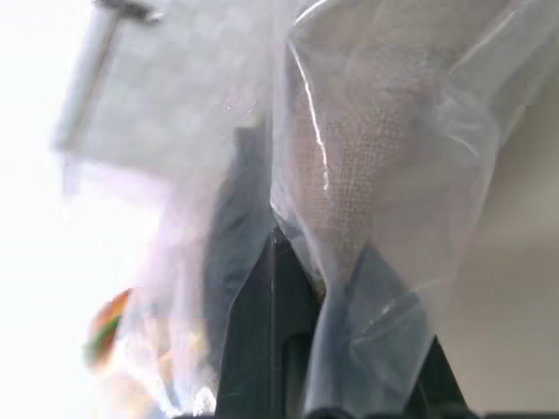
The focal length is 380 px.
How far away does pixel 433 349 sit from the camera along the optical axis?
2.72 inches

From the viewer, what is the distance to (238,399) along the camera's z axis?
57mm

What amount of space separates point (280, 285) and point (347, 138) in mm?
34

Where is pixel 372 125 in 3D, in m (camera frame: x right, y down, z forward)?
(0.020, -0.018, 0.081)

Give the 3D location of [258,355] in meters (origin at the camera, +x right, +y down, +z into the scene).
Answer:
(-0.003, 0.024, 0.061)

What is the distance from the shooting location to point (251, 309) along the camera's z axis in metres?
0.07

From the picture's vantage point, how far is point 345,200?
0.08 m

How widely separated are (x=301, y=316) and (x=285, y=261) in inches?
0.46

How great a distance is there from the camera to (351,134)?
8.0 cm

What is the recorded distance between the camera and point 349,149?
7.9cm

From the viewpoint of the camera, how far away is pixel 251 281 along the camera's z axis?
7.5cm

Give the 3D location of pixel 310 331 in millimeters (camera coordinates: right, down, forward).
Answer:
(5, 22, 67)

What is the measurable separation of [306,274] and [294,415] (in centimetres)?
2.5

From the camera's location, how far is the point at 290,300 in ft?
0.23

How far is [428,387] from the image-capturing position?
0.06 m
